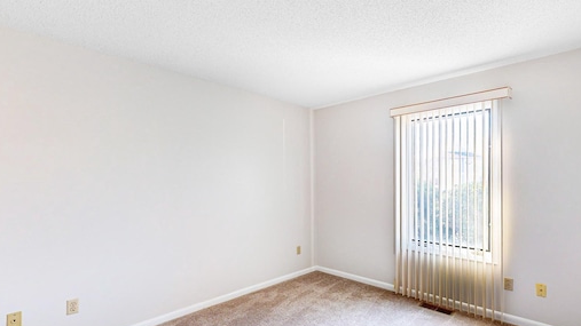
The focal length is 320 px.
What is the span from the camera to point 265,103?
3.82m

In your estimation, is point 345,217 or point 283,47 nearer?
point 283,47

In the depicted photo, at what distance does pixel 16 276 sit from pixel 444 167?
139 inches

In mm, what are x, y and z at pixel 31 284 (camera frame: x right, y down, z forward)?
(-1765, 829, 2096)

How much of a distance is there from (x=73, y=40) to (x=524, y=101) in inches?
140

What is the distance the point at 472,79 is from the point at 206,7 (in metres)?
2.45

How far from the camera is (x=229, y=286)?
10.8 ft

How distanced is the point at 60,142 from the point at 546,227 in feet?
12.4

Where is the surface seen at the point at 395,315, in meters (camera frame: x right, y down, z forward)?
(0.97, 1.41, 2.90)

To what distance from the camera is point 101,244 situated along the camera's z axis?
2430 millimetres

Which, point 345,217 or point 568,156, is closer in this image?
point 568,156

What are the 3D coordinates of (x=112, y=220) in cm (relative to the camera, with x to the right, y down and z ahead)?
(-142, 46, 250)

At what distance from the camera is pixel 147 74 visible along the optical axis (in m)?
2.78

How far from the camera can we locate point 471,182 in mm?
2916

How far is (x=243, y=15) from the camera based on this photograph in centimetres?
203

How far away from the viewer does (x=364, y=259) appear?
3800 mm

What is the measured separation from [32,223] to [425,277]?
11.2ft

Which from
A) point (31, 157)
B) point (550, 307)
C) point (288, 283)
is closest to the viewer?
point (31, 157)

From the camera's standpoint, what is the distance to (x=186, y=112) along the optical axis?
3.04 meters

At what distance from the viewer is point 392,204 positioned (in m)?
3.56

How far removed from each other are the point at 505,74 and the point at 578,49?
1.53 feet

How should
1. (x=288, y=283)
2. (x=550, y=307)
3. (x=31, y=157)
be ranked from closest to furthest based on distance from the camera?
1. (x=31, y=157)
2. (x=550, y=307)
3. (x=288, y=283)
